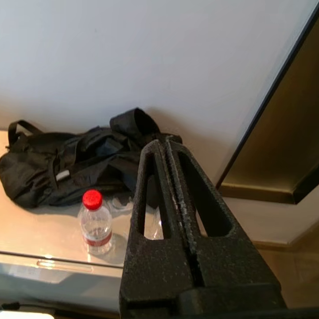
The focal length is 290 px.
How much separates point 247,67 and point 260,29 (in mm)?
90

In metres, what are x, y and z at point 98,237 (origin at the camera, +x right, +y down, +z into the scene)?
(-0.125, 0.157, 0.565)

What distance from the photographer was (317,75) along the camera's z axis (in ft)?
2.322

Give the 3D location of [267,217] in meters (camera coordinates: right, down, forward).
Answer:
(0.507, 0.273, 1.423)

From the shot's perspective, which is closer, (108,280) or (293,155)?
(108,280)

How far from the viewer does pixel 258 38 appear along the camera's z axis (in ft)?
2.019

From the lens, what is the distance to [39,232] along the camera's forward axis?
667 millimetres

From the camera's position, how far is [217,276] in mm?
72

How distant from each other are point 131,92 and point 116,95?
42 mm

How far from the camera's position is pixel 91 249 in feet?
2.063

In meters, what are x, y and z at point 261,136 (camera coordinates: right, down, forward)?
(0.300, -0.068, 0.893)

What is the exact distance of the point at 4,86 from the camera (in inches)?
28.19

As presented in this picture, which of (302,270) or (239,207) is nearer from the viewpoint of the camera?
(239,207)

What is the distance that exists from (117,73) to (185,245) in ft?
2.144

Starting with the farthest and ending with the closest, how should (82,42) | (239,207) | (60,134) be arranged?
(239,207) → (60,134) → (82,42)

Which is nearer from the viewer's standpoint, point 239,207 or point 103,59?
point 103,59

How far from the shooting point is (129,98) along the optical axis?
0.750 m

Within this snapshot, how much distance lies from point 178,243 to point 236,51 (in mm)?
636

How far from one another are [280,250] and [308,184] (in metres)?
0.866

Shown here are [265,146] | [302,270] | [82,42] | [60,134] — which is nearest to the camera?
[82,42]

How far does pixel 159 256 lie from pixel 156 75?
25.68 inches

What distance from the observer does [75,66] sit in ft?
2.183

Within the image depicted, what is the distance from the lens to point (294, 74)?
701mm
